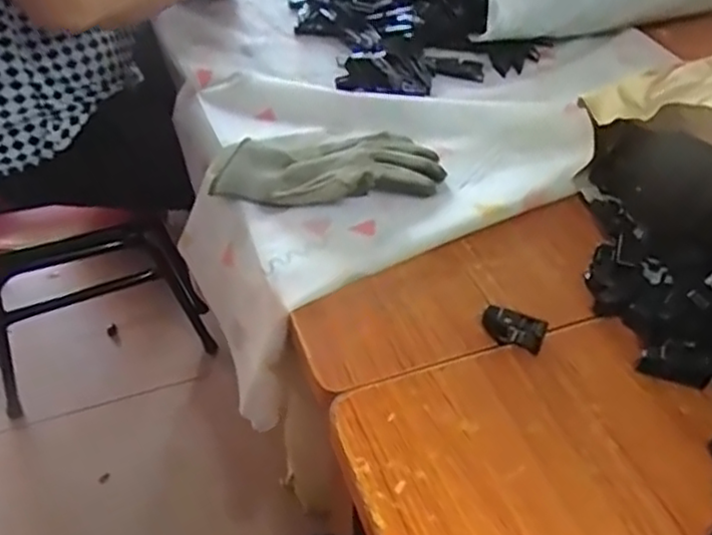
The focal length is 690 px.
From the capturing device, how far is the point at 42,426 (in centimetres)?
116.2

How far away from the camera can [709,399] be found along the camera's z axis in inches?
19.74

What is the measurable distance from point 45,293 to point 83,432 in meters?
0.27

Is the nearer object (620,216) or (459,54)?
(620,216)

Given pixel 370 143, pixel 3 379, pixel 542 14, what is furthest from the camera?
pixel 3 379

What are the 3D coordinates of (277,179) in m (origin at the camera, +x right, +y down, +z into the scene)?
(-0.075, -0.084, 0.657)

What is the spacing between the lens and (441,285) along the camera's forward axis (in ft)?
1.90

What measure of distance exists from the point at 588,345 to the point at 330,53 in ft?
1.73

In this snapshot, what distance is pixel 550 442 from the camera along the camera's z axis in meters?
0.47

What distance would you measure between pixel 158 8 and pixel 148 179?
23.2 centimetres

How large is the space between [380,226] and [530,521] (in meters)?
0.29

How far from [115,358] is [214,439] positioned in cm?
26.8

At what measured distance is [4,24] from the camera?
810 millimetres

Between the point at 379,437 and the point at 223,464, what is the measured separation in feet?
2.31

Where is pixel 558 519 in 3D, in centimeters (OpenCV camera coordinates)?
(12.8, 15.9, 43.6)

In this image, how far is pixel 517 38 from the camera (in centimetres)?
86.3

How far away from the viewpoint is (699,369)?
507 millimetres

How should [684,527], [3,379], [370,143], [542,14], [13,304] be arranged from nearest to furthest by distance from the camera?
[684,527] < [370,143] < [542,14] < [13,304] < [3,379]

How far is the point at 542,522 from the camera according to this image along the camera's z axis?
0.43m

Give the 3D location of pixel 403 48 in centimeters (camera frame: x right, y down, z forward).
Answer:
(5.9, -27.1, 85.1)

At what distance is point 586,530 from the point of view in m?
0.43

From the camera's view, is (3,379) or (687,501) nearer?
(687,501)

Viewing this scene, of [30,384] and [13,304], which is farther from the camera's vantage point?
[30,384]
